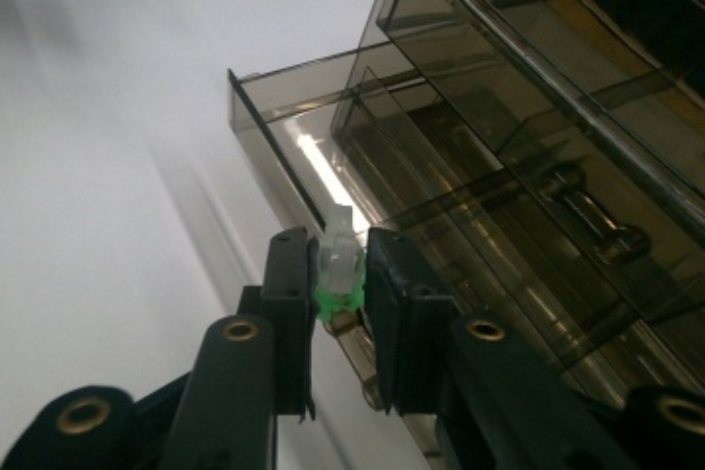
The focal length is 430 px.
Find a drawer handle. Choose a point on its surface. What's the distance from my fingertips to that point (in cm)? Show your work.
Where the fingertips would meet: at (334, 259), depth: about 11.2 cm
Drawer handle: at (623, 241), depth: about 12.0 cm
Forward = object depth - fingertip depth = 12.0 - 11.2 = 0.8 cm
Right of the fingertips: about 8.3 cm
Down from the fingertips: about -0.5 cm
Straight-line distance = sqrt(forward^2 + right^2 + down^2) = sqrt(0.8^2 + 8.3^2 + (-0.5)^2) = 8.4 cm
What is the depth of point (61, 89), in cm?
22.4
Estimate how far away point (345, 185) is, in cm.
22.6
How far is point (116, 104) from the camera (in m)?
0.23
